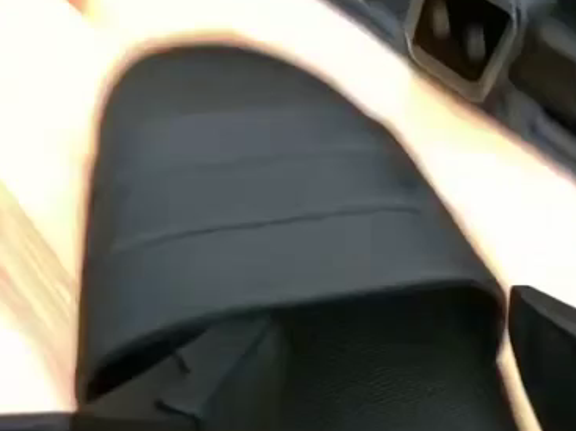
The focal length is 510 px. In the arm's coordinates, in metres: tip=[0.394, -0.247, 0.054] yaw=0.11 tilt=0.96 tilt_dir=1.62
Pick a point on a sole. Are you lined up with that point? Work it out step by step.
Sole: pixel (361, 398)
Going straight down, the gripper lands at: (396, 303)
Error right in the picture ≈ -0.004 m
Error up in the picture ≈ -0.012 m
Picture right, in the arm's axes = (cos(yaw), sin(yaw)) = (cos(0.11), sin(0.11)) = (0.994, 0.110)
Picture up, in the arm's axes = (-sin(yaw), cos(yaw)) = (-0.110, 0.994)
Move = error right × picture right + error up × picture up = -0.004 × (0.994, 0.110) + (-0.012) × (-0.110, 0.994) = (-0.003, -0.012) m
Target = tip + move = (0.394, -0.247) + (-0.003, -0.012) = (0.391, -0.259) m
Length of the move = √((-0.003)² + (-0.012)²) = 0.012 m
Lined up (within 0.02 m)? 0.012 < 0.02, so yes
